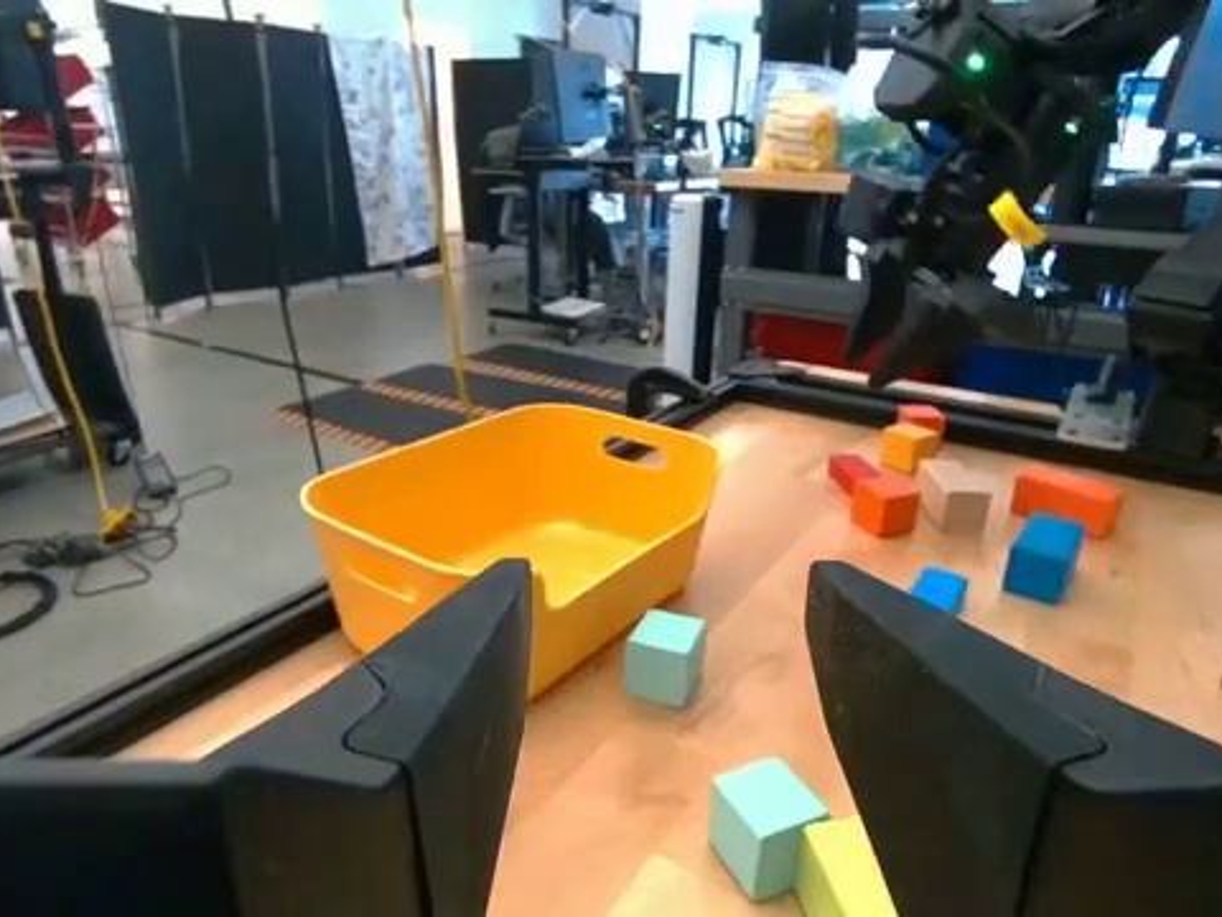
dist the light-blue cube near (765,803) to the small orange cube near (922,416)?
a: 4.8 cm b: 22.6 cm c: 49.0 cm d: 10.4 cm
c
Who's closer to the camera, the small orange cube near (922,416) or the yellow tray?
a: the yellow tray b: the small orange cube
a
Let's figure out how wide the light-blue cube near (765,803) is.
a: 6.3 cm b: 2.6 cm c: 4.1 cm
c
